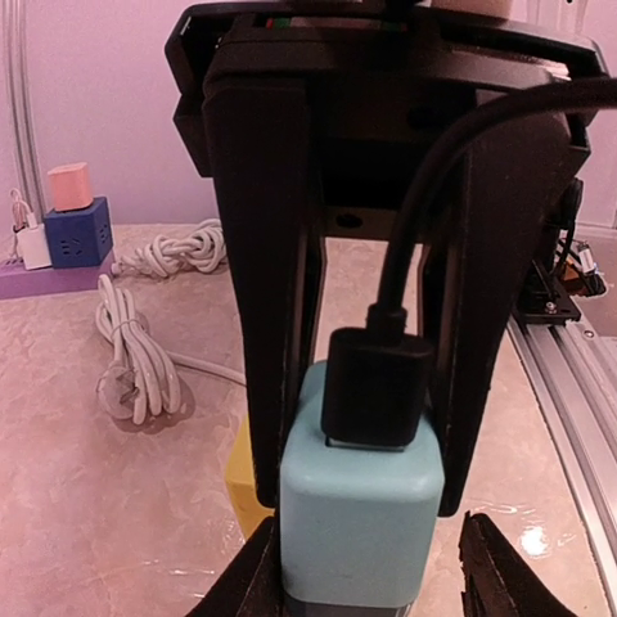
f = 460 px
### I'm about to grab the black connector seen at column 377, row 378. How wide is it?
about 0.6 inches

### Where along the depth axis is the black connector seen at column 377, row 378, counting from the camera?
about 2.5 inches

